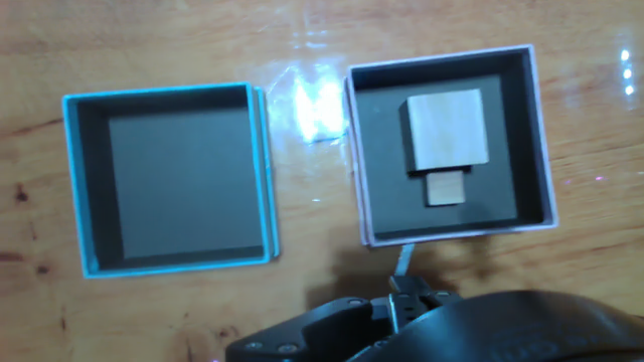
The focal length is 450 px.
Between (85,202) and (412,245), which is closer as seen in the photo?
(85,202)

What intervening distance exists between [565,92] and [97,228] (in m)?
0.441

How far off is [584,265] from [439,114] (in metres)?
0.219

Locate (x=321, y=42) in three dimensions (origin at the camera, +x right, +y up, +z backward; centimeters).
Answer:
(-0.6, 13.3, -43.3)

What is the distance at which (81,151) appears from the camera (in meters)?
0.368

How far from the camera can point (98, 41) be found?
0.430 m

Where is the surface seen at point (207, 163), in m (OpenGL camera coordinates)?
(-0.114, 0.018, -0.429)

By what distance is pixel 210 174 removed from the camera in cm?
43.0

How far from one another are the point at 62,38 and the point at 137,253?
0.214 metres

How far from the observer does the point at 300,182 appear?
43.6cm

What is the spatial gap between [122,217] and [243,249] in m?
0.120

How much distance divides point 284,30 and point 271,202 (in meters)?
0.165

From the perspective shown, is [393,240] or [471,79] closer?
[393,240]

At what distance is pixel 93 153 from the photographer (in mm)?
388

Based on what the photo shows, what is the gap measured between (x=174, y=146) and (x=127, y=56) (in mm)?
96

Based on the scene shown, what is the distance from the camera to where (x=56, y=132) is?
17.00 inches

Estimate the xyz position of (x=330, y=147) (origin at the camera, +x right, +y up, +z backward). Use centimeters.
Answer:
(0.2, 3.4, -43.6)

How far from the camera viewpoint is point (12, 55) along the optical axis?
0.429 metres

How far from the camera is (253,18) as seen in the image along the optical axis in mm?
431

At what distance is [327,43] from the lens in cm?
43.3

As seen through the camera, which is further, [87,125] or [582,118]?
[582,118]

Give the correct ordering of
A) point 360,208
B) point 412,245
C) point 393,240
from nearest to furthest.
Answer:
point 393,240
point 360,208
point 412,245

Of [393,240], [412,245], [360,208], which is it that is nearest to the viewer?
[393,240]
